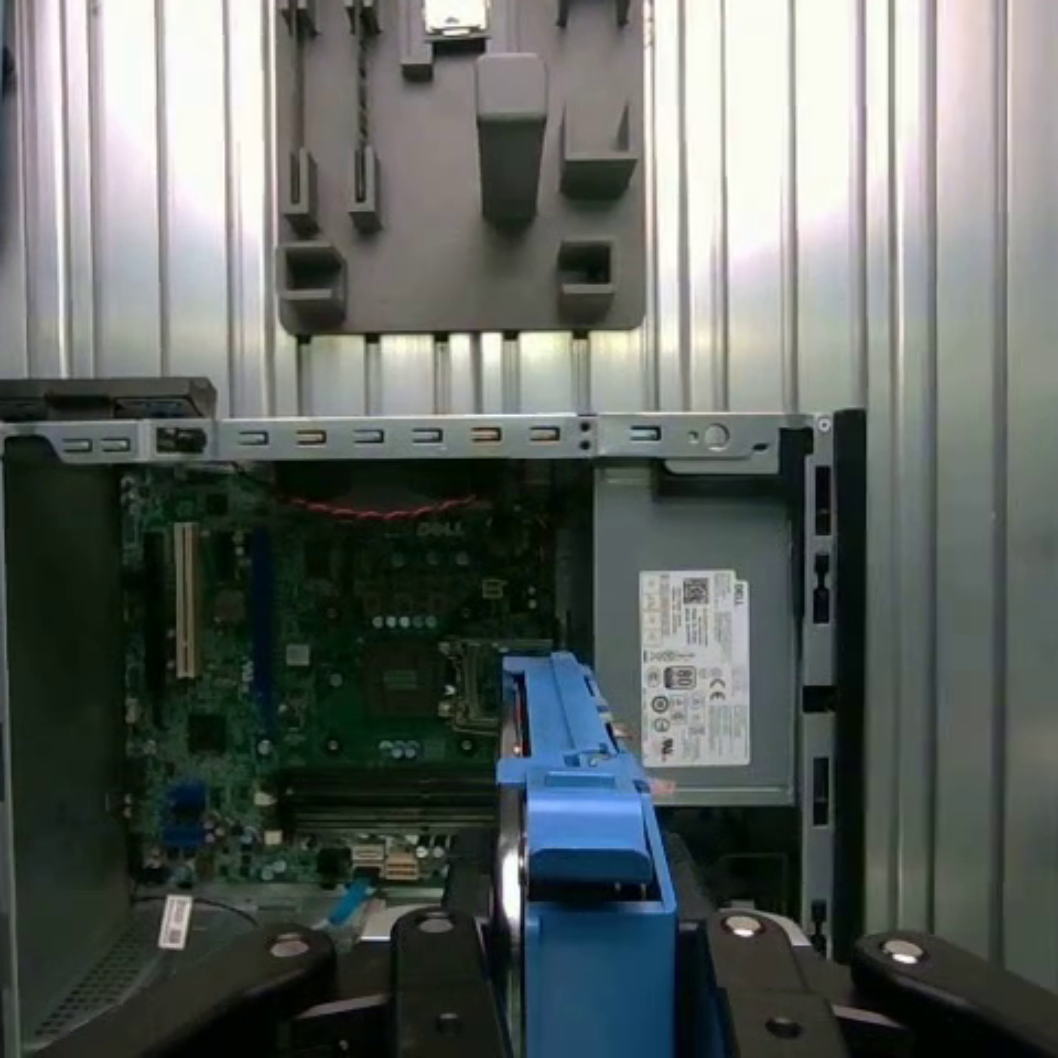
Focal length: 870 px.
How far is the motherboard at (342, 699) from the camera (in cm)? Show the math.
Physical span: about 22.7 cm
Endpoints: (342, 479), (342, 882)
Span in the image = 882 - 479 = 403 px
Depth = focal length * physical span / span in the image = 870 * 22.7 / 403 = 49.0 cm
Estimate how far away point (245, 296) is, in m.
0.504
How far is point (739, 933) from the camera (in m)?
0.107
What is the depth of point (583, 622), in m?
0.370
